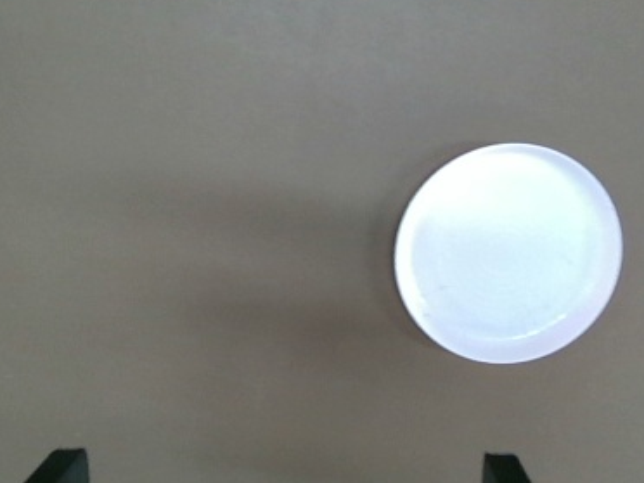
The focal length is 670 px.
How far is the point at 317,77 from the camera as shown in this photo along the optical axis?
53.4 centimetres

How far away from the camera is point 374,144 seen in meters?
0.545

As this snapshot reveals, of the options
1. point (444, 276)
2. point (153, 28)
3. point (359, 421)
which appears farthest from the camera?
point (359, 421)

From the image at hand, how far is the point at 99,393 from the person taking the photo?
1.943ft

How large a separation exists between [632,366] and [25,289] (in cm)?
53.1

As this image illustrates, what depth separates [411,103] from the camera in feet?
1.764

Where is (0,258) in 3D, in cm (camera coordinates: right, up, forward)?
(-27.0, -1.4, 56.6)

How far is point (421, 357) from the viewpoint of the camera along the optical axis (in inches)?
23.01

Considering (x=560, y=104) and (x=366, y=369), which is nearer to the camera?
(x=560, y=104)

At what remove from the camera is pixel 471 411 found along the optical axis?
0.595 meters

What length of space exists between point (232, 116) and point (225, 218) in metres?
0.084

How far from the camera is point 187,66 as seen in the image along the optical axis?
0.532m

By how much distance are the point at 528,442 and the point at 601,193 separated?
0.233 metres

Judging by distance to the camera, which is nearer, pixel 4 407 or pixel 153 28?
pixel 153 28

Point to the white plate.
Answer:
[508,251]

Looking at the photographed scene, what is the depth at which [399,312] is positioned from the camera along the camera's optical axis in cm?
57.6

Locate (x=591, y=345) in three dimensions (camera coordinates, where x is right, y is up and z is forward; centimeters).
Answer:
(23.6, -9.1, 58.2)

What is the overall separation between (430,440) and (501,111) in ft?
0.966
